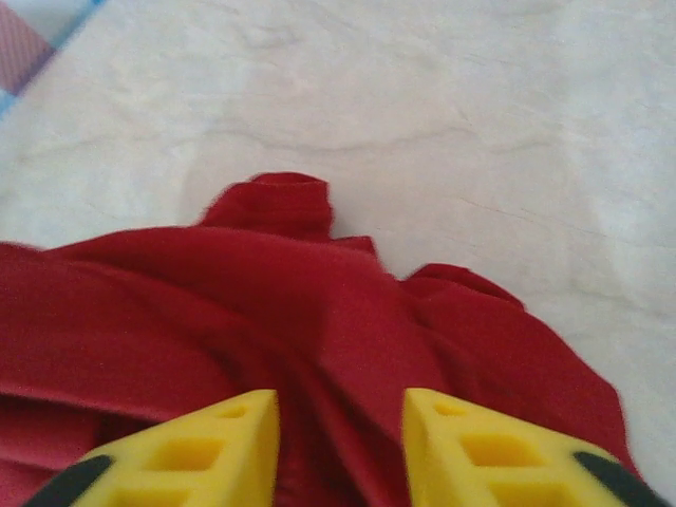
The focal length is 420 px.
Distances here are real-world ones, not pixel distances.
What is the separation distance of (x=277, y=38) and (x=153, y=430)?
43.2cm

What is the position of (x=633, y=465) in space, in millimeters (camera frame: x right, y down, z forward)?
(154, 108, 212)

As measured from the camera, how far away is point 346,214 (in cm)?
32.6

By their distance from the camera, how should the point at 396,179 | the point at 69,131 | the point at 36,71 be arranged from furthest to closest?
the point at 36,71 → the point at 69,131 → the point at 396,179

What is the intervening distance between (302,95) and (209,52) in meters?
0.140

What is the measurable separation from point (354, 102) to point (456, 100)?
8.7 cm

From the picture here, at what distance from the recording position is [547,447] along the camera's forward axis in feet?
0.213

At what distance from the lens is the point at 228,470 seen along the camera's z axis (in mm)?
62

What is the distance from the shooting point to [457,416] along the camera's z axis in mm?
76

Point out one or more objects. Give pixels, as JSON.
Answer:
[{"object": "red cloth", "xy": [349, 317]}]

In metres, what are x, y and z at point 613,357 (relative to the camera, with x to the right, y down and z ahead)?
(0.165, 0.060, 0.242)

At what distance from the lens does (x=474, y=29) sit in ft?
1.165

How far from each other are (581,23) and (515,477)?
385mm

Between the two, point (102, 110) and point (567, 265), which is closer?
point (567, 265)

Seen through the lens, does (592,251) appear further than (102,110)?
No

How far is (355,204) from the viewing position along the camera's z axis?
1.074ft

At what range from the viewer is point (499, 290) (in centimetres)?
25.9

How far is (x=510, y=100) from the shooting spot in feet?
1.053
